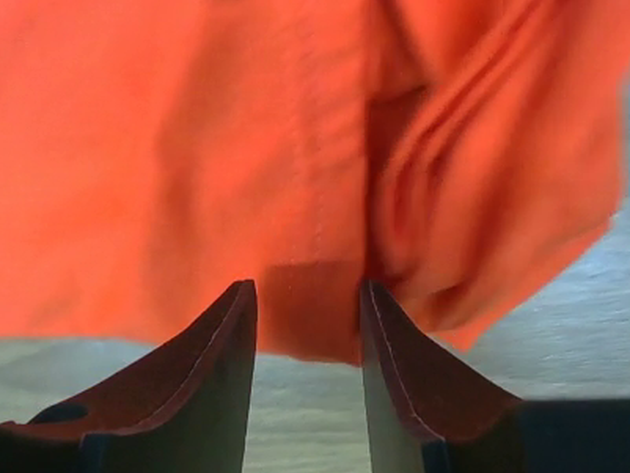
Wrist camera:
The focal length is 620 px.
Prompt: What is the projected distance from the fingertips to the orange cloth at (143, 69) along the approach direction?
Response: 0.059 m

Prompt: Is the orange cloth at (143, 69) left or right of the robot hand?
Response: left

